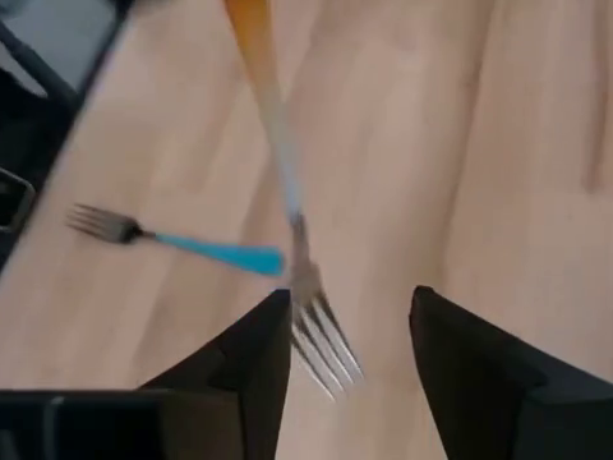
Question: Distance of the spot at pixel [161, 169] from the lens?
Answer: 13.2 in.

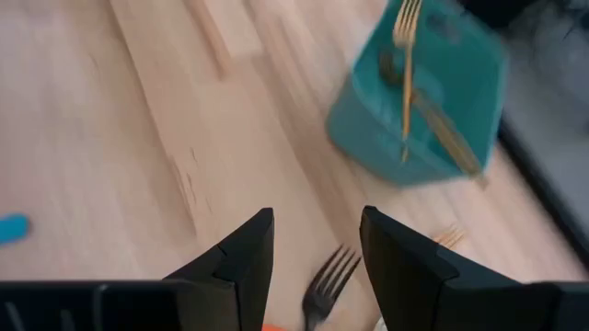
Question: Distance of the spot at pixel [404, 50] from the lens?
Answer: 13.8 in.

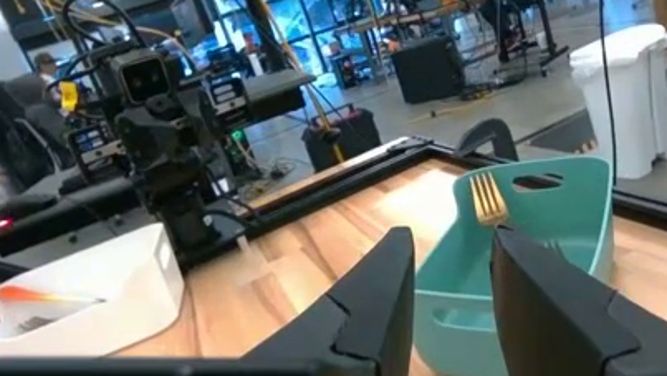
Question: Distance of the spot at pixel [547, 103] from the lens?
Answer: 147.1 in.

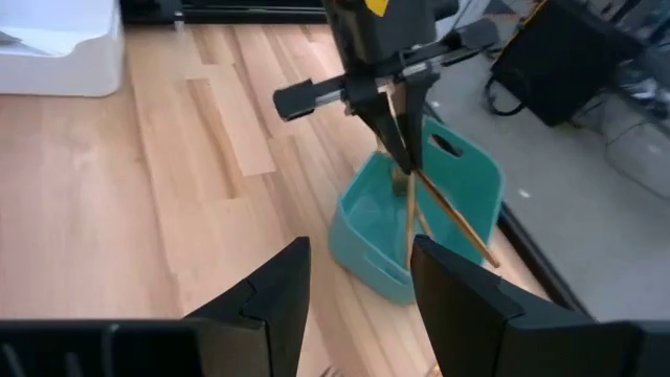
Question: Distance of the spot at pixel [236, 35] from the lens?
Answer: 21.3 in.

